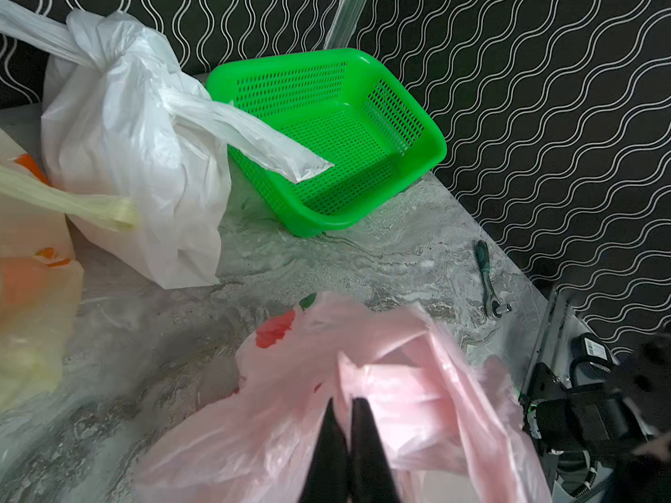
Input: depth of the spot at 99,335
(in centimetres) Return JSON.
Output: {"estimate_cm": 32.4}
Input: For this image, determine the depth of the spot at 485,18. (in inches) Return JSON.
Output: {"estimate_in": 21.2}
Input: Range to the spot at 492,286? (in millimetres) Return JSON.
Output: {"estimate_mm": 594}
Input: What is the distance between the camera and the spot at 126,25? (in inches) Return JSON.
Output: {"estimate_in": 11.2}
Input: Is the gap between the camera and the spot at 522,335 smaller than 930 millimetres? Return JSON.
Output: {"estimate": true}
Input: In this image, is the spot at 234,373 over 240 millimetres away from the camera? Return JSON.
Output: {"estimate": true}
